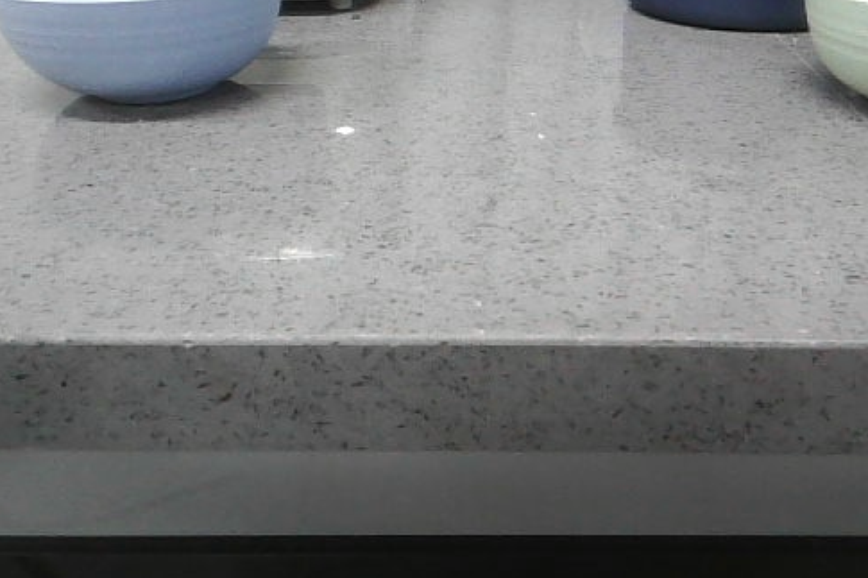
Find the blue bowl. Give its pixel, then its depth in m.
(129, 25), 0.371 m
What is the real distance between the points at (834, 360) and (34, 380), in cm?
22.4
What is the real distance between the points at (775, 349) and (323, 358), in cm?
12.6
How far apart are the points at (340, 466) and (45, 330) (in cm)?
9.7
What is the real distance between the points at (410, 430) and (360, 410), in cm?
1.6
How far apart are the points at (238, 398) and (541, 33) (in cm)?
64.8
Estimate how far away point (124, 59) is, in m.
0.38
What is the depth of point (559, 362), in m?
0.24
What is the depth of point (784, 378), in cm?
24.7
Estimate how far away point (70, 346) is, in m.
0.24
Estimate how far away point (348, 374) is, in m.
0.25
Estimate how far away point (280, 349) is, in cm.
24.4
